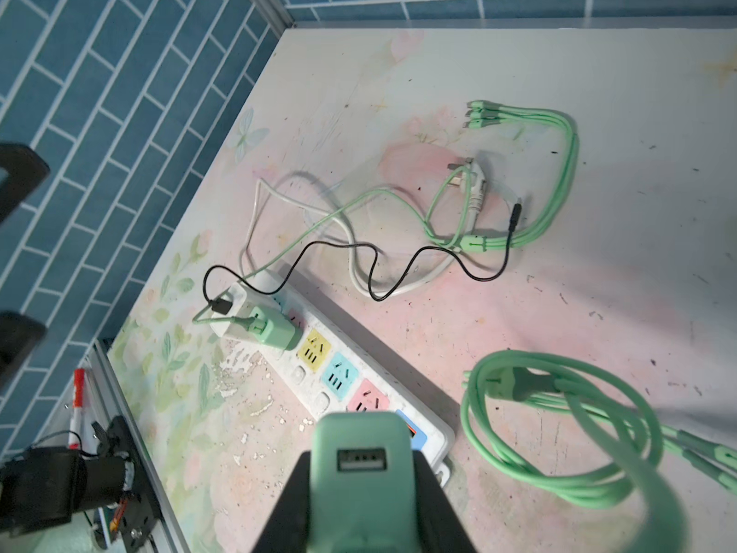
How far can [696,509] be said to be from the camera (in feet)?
0.653

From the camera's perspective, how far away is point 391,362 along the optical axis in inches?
12.68

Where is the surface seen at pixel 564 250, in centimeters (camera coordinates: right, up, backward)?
(17.1, 2.0, -28.0)

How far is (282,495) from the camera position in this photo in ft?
0.240

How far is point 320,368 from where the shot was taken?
0.324 meters

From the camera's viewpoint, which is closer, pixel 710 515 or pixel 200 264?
pixel 710 515

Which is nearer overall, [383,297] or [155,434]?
[383,297]

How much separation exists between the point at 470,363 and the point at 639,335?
0.408 feet

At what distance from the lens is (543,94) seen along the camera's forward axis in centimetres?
33.4

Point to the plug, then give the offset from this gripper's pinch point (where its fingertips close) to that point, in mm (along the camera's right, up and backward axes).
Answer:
(358, 473), offset (2, 10, 19)

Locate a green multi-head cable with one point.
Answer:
(561, 191)

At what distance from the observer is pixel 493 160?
0.336 metres

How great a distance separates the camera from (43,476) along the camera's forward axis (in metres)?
0.358

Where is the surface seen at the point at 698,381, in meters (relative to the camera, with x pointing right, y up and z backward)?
(0.225, -0.067, -0.218)

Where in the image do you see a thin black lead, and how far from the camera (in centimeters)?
(371, 273), 36.6 centimeters

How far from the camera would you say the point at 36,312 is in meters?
0.545

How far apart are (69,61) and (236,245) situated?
352 millimetres

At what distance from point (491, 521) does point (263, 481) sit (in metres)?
0.247

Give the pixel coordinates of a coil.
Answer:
(554, 430)

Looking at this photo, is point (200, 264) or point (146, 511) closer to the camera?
point (146, 511)

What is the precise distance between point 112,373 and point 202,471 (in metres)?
0.323
